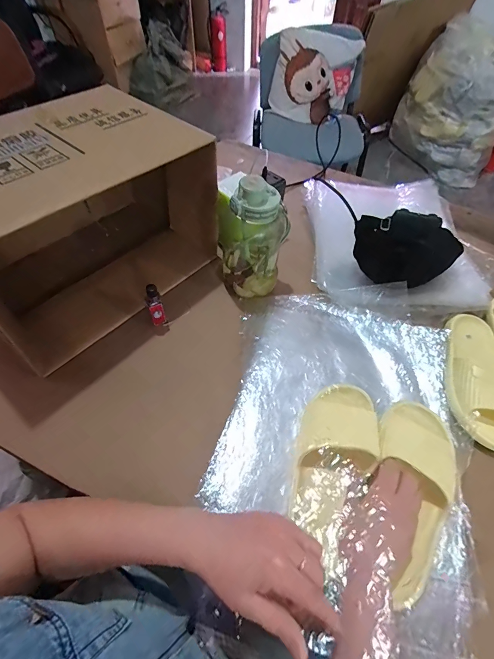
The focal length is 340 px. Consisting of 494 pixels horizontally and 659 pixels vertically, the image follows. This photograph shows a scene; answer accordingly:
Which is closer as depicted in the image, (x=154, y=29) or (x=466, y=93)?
(x=466, y=93)

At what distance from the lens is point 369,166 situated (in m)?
2.14

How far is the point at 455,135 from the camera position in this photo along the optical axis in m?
1.97

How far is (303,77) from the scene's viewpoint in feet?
4.75

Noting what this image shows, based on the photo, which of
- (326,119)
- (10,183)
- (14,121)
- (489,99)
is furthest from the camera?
(489,99)

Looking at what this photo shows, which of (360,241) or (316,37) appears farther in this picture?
(316,37)

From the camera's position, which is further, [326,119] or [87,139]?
[326,119]

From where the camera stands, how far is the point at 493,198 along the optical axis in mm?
2095

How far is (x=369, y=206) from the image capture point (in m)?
0.81

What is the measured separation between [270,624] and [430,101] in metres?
2.55

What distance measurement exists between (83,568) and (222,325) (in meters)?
0.39

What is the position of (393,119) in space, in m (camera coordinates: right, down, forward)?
(0.983, -1.412, 2.263)

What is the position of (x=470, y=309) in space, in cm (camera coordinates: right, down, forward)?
(42.2, -3.8, 63.7)

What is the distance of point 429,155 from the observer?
2.08 meters

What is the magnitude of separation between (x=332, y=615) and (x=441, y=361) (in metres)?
0.42

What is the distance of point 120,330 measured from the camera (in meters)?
0.61

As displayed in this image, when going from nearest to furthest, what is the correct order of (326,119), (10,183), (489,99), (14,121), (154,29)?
1. (10,183)
2. (14,121)
3. (326,119)
4. (489,99)
5. (154,29)

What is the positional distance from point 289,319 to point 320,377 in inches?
4.98

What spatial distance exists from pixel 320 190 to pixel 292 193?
7.5cm

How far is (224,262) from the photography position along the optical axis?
64.2 cm

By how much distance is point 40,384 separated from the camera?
618mm

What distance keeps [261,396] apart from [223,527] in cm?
22.2

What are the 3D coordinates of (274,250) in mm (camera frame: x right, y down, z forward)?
(49, -140, 598)
